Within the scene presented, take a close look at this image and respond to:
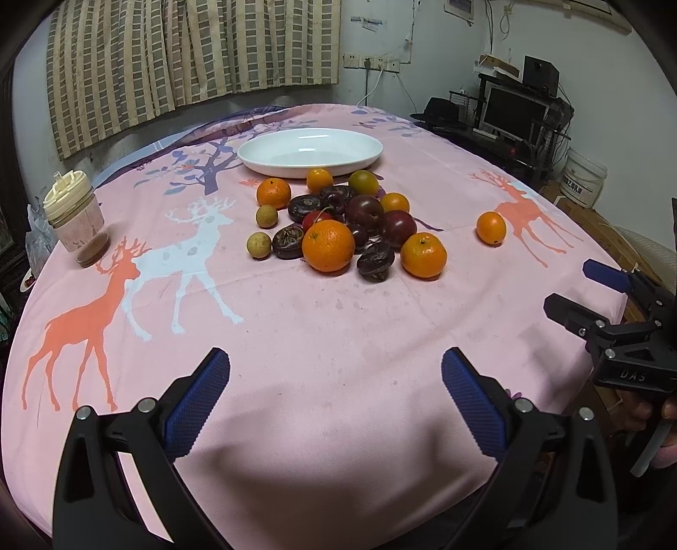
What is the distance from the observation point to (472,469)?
10.9 cm

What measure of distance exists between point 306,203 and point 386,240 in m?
0.103

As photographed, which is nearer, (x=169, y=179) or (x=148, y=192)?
(x=148, y=192)

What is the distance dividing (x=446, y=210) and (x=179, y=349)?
342 millimetres

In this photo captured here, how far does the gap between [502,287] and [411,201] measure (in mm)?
171

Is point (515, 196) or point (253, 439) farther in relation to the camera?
point (515, 196)

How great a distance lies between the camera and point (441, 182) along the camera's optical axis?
0.381 meters

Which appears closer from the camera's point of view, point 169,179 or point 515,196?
point 515,196

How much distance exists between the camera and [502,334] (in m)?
0.177

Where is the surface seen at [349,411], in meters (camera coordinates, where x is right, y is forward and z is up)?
(0.009, 0.145, -0.081)

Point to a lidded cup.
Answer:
(76, 220)

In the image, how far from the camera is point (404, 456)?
12.1cm

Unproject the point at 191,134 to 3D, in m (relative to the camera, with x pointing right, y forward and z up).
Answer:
(-0.374, 0.528, 0.375)

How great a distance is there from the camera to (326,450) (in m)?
0.127

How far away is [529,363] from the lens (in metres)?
0.155

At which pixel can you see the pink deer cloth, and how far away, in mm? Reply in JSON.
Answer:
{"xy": [339, 339], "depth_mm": 184}

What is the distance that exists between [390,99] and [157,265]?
4.863ft

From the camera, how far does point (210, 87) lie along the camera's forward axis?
0.783 m

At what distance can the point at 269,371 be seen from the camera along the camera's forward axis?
0.165 m
